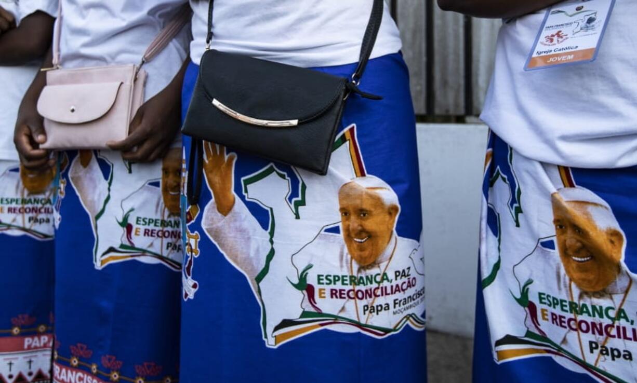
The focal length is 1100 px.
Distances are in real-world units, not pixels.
Measured point to point, pixel (103, 216) and pixel (622, 97) are 3 feet apart.
The gold metal clasp on handbag at pixel (253, 119) lies at roughly 5 feet from the camera.
In this image, the depth of the handbag flap at pixel (267, 87) is roughly 5 feet.
The range from the camera to pixel (340, 73) is 5 feet.
In camera coordinates, pixel (103, 216) has a depth of 6 feet.
Measured from the camera, pixel (269, 195) is 5 feet away.
